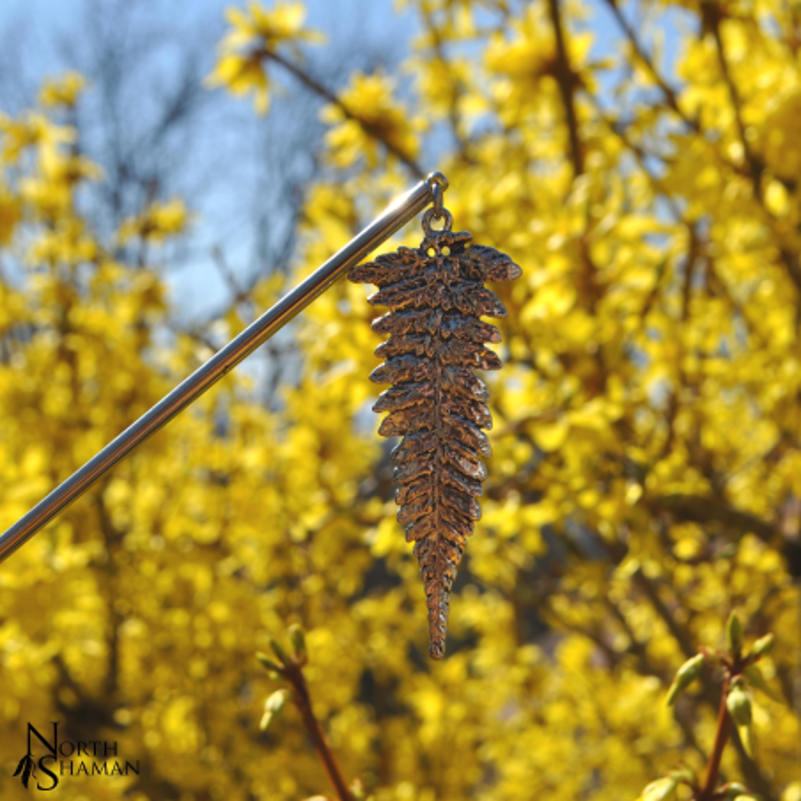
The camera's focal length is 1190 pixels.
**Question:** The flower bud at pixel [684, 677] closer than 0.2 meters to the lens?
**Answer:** Yep

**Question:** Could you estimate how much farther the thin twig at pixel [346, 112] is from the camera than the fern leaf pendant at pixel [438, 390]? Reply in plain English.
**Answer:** Depth difference is 0.12 meters.

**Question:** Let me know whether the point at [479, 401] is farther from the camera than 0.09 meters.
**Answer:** Yep

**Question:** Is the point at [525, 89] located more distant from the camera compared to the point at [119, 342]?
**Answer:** Nope

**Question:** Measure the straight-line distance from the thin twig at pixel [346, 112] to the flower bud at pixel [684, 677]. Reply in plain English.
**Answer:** Straight line: 0.17 meters.

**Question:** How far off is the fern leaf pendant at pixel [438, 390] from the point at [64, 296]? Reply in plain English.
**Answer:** Roughly 0.20 meters.

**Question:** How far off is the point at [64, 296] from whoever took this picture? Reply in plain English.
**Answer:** Its depth is about 0.33 meters.

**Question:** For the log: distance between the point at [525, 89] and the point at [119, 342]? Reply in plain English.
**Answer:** It comes to 0.14 meters.

